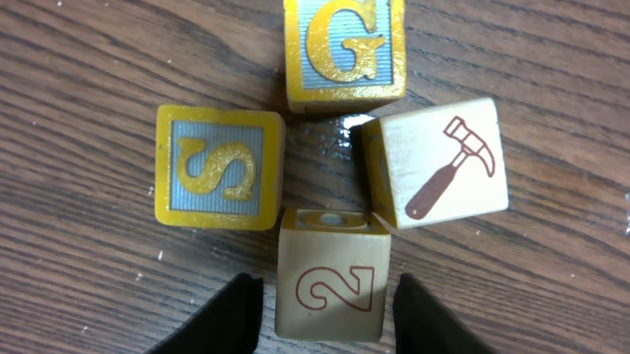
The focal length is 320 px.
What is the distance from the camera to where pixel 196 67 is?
0.351 ft

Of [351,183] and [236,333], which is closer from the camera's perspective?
[236,333]

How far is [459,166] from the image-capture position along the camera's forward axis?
0.082m

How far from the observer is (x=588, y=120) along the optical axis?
0.375ft

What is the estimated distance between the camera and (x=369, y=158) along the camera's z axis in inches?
4.06

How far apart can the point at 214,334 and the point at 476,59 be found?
4.49 inches

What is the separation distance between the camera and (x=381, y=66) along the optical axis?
7.9 centimetres

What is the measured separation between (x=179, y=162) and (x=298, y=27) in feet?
0.143

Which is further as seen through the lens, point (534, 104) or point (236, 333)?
point (534, 104)

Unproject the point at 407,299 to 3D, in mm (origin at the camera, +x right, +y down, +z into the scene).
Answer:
(23, 30, 80)

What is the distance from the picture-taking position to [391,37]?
79 mm

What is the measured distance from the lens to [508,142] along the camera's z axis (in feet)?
0.373

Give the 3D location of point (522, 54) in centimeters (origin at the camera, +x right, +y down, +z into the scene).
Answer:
(7.2, -4.3, 11.1)

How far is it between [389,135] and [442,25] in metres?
0.055

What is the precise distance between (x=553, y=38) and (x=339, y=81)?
87mm

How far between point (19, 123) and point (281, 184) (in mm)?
89

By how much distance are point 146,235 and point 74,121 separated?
0.045 metres

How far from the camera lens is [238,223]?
0.270ft

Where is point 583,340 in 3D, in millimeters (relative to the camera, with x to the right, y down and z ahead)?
(103, 63, 122)

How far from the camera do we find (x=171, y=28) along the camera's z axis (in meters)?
0.106

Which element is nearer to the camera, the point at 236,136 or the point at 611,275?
the point at 236,136
